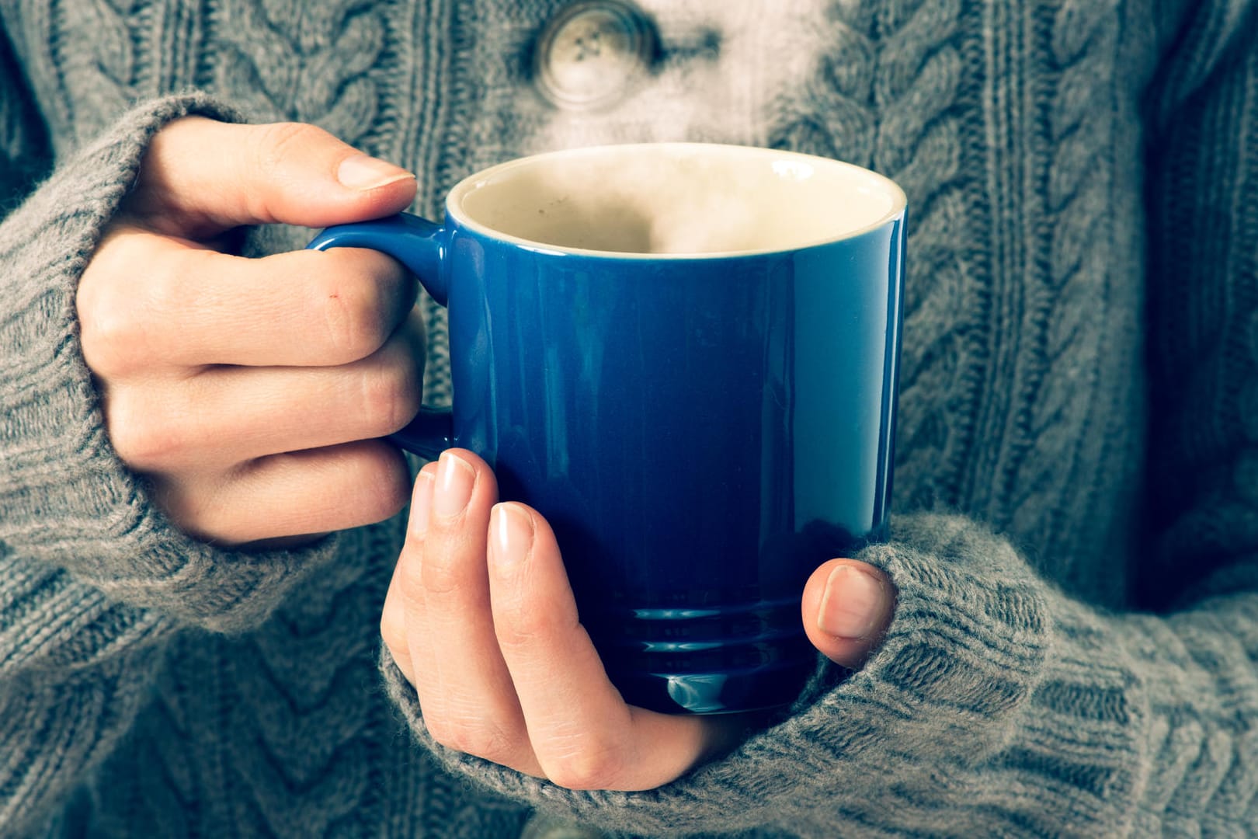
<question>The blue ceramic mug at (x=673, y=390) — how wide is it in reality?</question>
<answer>About 9.2 centimetres.</answer>
